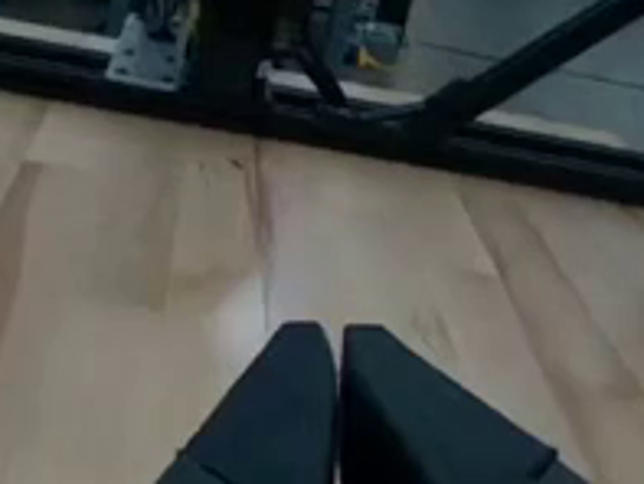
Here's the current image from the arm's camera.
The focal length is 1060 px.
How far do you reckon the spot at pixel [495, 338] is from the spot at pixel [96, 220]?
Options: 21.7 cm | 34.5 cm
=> 21.7 cm
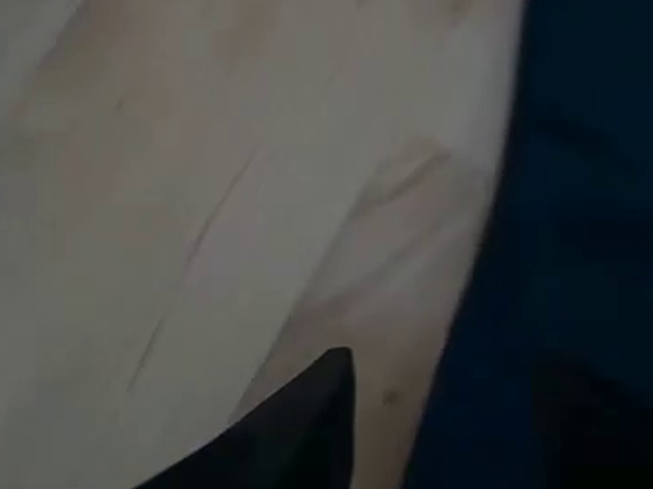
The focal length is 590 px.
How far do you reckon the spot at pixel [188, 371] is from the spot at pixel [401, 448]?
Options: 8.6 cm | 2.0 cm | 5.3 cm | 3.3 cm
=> 5.3 cm
